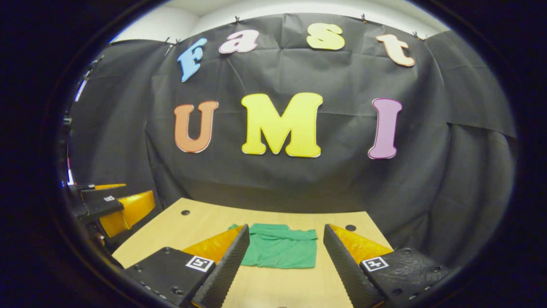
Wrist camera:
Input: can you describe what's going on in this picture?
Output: it's a fisheye view of a pale wooden table with a folded green piece of clothing on it, and two dark gripper fingers reaching in from the bottom. behind the table hangs a black cloth with big colorful letters spelling "fast umi". another dark and orange device shows at the left edge.
Input: distance from camera to the spot at pixel 171,237? Use a full sentence.
Output: In this image, the depth of the spot at pixel 171,237 is roughly 45.9 centimetres.
Input: What's the range from the camera to the green shirt at pixel 280,246? Use a full sentence.
Output: The camera sees the green shirt at pixel 280,246 at a depth of 49.5 centimetres.
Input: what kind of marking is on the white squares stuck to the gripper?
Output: they have black and white patterns that look like square fiducial tags.
Input: how far apart the green shirt at pixel 280,246 and the black cloth wall at pixel 314,184
Use a full sentence.
Output: Between the green shirt at pixel 280,246 and the black cloth wall at pixel 314,184, the distance is 34.8 centimetres.
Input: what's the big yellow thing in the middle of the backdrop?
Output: a letter m
Input: camera to the black cloth wall at pixel 314,184 distance pls
Use a full sentence.
Output: The camera is separated from the black cloth wall at pixel 314,184 by 67.2 centimetres.
